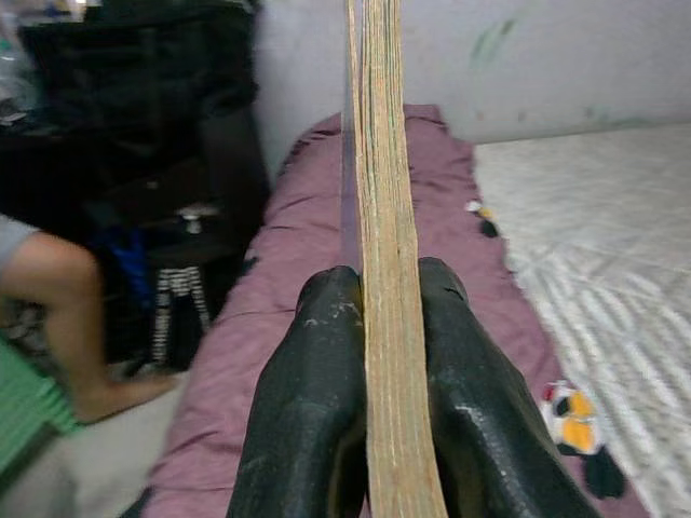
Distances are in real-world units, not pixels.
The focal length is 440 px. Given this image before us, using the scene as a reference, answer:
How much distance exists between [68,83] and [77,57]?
64mm

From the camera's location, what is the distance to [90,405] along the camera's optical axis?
1.02 metres

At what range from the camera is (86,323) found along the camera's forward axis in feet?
2.98

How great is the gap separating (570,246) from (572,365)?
29.5cm

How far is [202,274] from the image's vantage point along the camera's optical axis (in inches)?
43.24

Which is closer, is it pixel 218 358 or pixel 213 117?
pixel 218 358

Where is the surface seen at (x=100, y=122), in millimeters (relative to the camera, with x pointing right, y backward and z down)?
(-563, -990, -310)

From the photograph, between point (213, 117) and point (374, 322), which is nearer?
point (374, 322)

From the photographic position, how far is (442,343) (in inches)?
2.54

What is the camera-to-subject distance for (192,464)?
1.583 feet

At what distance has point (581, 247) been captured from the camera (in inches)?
29.92

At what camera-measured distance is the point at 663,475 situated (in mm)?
416

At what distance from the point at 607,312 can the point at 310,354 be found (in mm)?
665

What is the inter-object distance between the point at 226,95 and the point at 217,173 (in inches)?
7.65

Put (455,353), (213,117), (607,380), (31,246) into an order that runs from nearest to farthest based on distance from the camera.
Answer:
(455,353), (607,380), (31,246), (213,117)

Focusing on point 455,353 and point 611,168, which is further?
point 611,168

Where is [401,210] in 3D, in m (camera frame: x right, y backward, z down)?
(0.009, -0.077, -0.008)

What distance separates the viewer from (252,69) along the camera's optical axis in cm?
106.1

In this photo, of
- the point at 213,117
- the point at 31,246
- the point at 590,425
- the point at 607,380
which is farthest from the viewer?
the point at 213,117

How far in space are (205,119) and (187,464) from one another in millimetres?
753

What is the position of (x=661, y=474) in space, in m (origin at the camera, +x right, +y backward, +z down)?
(0.296, -0.416, 0.204)

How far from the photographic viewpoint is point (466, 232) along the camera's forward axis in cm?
80.0

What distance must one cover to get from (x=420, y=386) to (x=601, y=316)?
2.119ft
